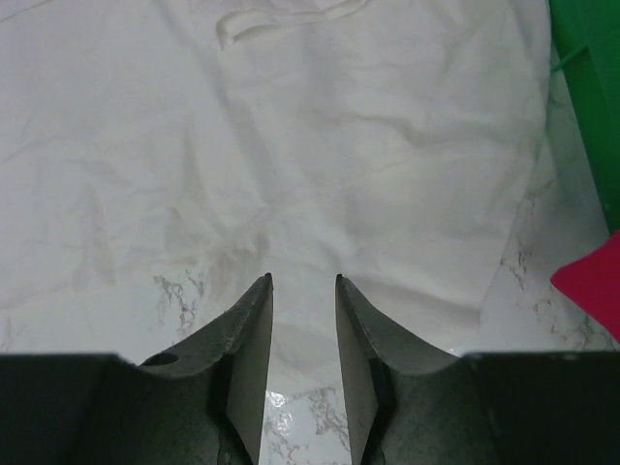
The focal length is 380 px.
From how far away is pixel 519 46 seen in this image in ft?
0.712

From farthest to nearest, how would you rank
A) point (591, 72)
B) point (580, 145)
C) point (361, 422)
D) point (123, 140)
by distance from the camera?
point (123, 140) > point (580, 145) > point (591, 72) > point (361, 422)

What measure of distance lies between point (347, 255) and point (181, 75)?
0.530 ft

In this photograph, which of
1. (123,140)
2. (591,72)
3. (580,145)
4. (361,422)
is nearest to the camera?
(361,422)

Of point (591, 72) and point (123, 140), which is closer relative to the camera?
point (591, 72)

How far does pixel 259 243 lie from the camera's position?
24.7cm

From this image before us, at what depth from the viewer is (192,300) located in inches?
10.06

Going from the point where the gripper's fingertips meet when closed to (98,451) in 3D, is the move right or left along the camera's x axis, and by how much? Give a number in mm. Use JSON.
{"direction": "left", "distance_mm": 17}

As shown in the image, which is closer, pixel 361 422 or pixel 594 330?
pixel 361 422

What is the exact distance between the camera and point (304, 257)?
0.242 meters

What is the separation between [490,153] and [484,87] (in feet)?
0.127

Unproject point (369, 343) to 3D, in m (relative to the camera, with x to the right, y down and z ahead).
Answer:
(0.013, 0.024, 0.083)

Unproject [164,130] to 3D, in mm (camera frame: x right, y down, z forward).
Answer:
(-97, -69, 254)

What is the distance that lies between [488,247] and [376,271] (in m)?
0.068

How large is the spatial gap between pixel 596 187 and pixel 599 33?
0.089 m

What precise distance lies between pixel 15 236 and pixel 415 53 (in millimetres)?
305

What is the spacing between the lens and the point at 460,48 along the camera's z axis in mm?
222

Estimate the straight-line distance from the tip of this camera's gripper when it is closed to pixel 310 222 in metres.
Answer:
0.096

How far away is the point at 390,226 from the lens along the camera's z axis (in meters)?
0.233

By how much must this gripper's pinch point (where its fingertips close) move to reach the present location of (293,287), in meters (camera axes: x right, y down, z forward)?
(-0.008, 0.014, 0.095)

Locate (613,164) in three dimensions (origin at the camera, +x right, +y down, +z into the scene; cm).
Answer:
(15.4, -3.5, 18.9)

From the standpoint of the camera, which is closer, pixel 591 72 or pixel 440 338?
pixel 591 72

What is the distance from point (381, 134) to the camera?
231 millimetres

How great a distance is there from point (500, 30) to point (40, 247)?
1.107 ft

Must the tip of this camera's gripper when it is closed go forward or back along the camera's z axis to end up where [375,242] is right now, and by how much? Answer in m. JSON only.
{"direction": "forward", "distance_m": 0.086}

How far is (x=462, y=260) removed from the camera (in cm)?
22.7

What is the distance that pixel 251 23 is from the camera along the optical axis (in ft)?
0.791
